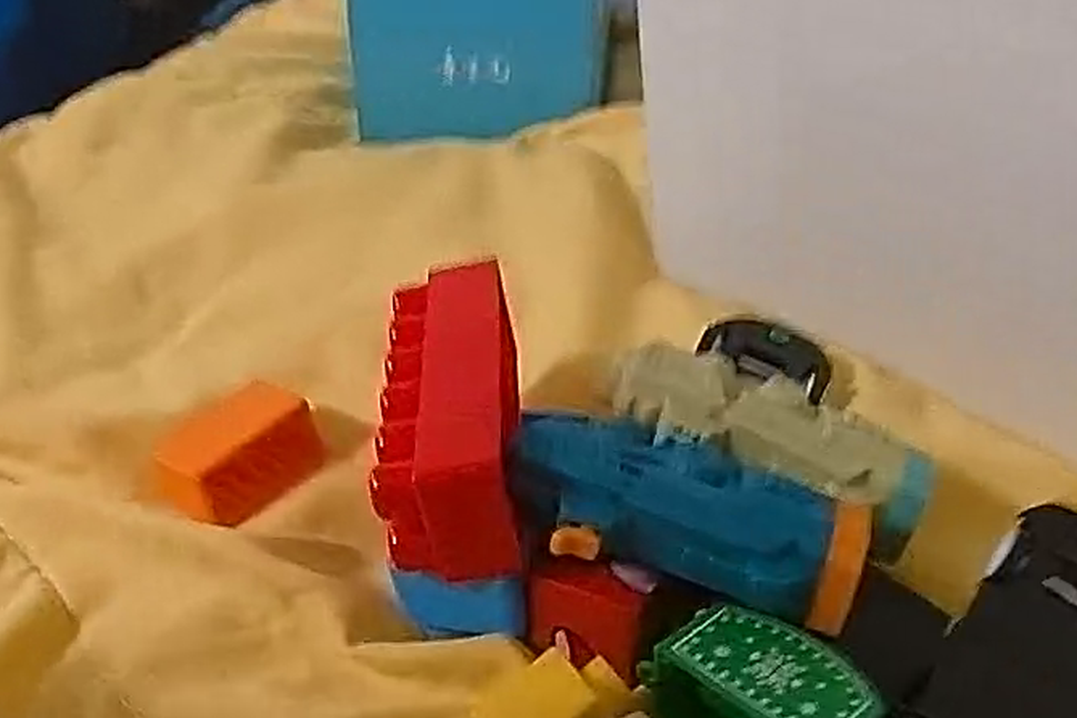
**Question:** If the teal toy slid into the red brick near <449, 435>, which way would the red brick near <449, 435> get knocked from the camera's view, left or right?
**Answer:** left

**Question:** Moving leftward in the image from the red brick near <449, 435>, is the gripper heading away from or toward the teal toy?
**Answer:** away from

